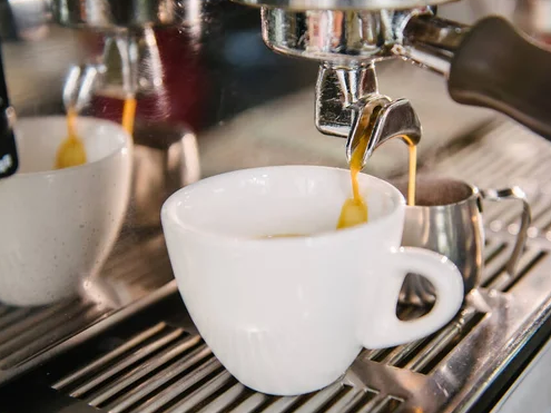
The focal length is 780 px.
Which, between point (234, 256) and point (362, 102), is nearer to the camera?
point (234, 256)

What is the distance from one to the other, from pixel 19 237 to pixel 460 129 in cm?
56

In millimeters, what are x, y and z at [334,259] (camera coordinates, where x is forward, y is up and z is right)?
(378, -26, 29)

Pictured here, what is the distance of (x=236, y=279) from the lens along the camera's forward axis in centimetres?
38

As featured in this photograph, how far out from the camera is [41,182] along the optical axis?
16.6 inches

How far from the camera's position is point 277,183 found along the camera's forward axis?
46 centimetres

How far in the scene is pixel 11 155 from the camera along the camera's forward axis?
0.39 meters

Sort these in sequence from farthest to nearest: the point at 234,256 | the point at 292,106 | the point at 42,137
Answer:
1. the point at 292,106
2. the point at 42,137
3. the point at 234,256

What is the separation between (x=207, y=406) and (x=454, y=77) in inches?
8.6

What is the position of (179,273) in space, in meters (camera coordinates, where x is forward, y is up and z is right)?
(0.40, -0.03, -0.05)

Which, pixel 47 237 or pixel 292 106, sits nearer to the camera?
pixel 47 237

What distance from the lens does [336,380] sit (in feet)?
1.45

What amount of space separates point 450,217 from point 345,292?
0.15 m

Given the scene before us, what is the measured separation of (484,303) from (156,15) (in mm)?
285

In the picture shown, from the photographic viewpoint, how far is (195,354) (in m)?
0.48

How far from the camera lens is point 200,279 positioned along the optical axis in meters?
0.39

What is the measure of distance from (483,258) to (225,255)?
27 cm

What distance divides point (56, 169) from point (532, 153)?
1.88 feet

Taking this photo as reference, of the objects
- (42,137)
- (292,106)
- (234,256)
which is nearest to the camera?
(234,256)

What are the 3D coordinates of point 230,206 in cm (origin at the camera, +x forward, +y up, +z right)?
(45, 0, -3)

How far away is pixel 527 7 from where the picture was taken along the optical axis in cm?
89

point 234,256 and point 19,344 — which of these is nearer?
point 234,256

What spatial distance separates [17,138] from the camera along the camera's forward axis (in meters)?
0.41
